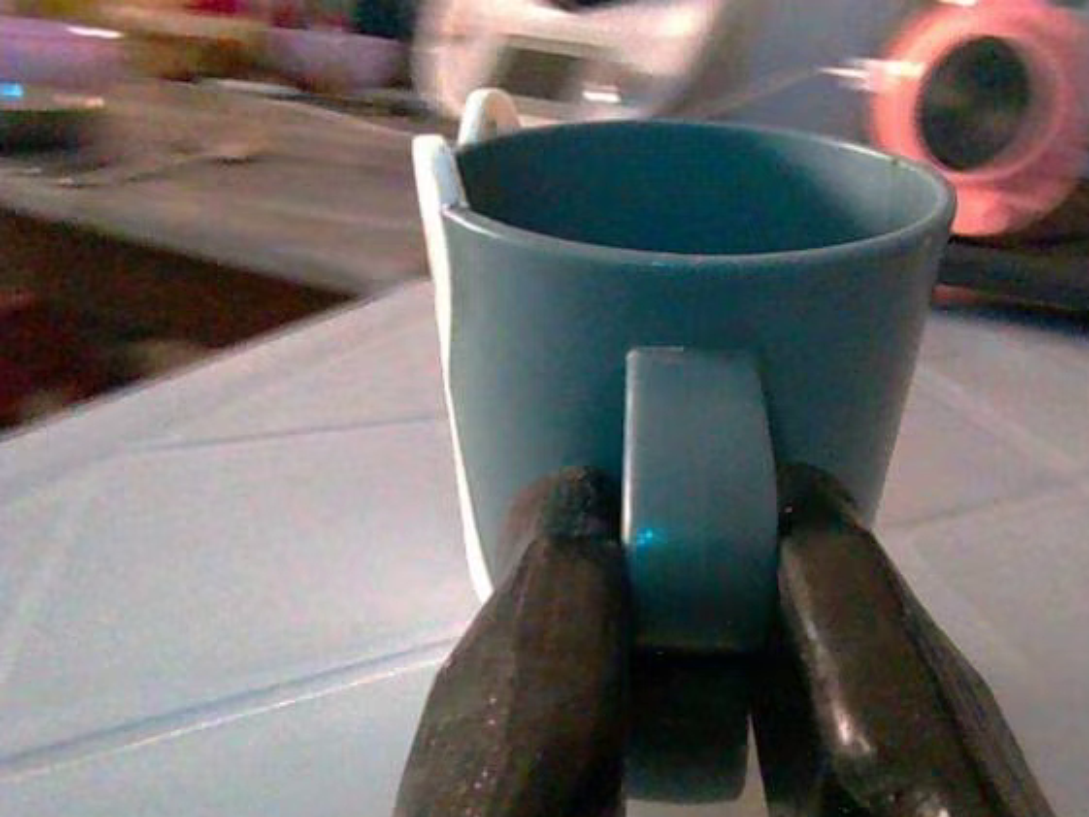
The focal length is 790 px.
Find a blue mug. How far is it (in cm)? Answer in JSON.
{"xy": [684, 305], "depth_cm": 8.6}
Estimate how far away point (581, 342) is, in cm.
9.1
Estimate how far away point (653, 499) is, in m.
0.073
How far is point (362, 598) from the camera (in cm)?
17.9
